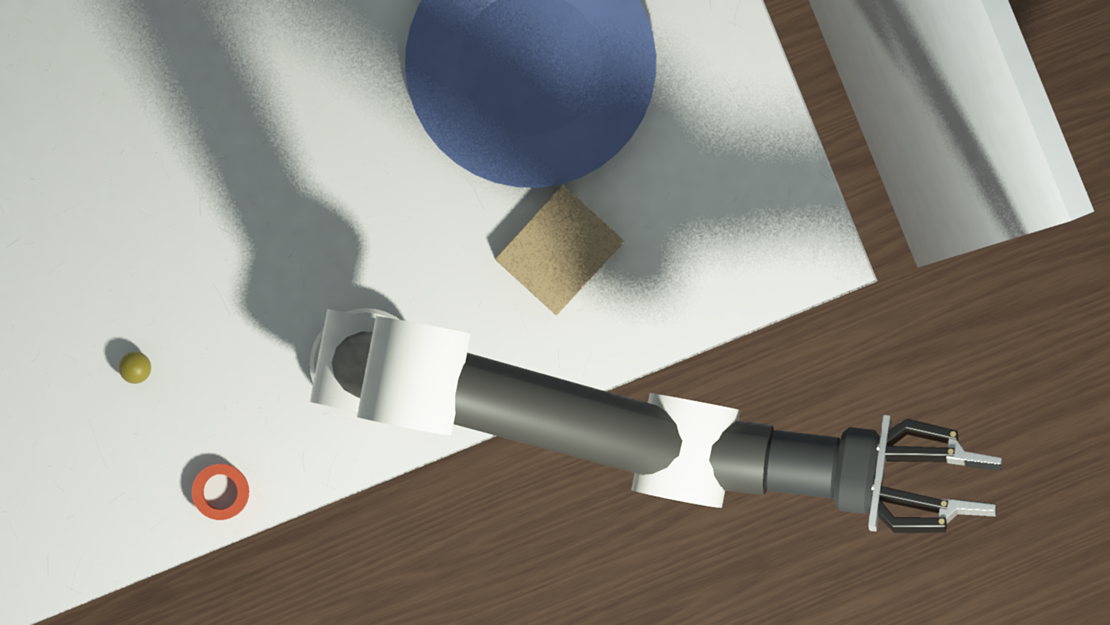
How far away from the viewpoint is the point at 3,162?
3.685 meters

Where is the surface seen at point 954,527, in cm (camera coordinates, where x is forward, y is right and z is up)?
(461.9, 45.5, -24.4)

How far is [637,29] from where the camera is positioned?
12.049 ft

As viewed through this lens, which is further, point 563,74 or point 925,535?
point 925,535

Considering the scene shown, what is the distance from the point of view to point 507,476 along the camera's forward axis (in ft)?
15.154

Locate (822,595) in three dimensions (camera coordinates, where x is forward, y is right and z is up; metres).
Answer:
(4.617, 0.304, -0.321)

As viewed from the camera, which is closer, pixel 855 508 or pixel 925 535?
pixel 855 508

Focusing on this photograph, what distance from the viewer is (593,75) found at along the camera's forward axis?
368.3 centimetres

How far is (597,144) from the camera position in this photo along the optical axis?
367.2cm

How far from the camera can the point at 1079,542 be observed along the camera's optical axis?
4.619 m

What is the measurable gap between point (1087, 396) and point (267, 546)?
948 millimetres

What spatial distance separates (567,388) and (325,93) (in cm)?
50.6

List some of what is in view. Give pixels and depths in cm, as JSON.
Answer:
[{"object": "ball", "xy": [135, 367], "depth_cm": 365.2}]

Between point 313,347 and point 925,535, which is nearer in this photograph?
point 313,347

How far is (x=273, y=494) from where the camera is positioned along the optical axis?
12.075ft

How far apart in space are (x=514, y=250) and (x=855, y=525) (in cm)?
107.5

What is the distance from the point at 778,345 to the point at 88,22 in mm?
1193

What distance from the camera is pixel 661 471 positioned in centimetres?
336.7
